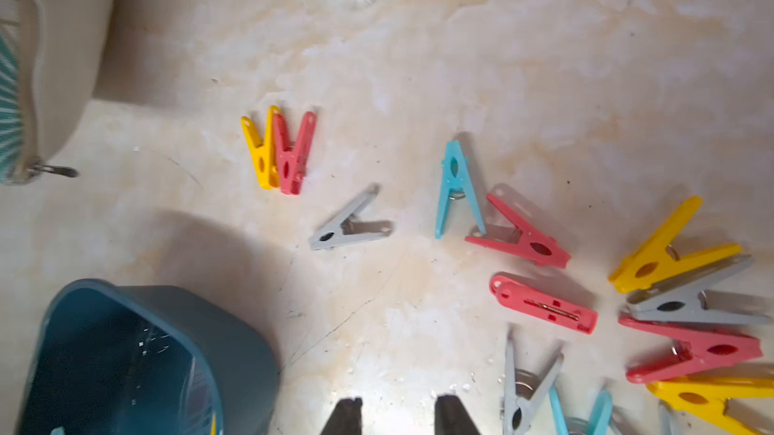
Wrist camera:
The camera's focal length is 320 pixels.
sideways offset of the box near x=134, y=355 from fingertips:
Left by 22.7 centimetres
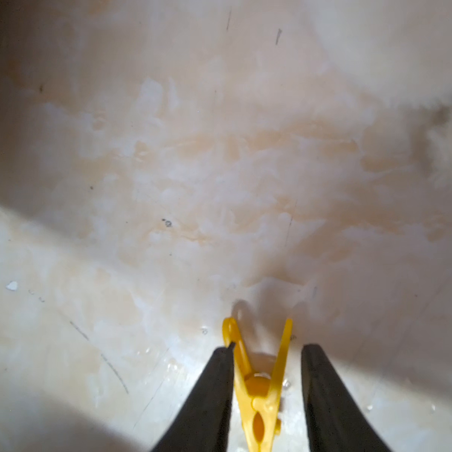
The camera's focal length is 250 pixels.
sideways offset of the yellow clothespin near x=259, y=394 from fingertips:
Left by 0.7 centimetres
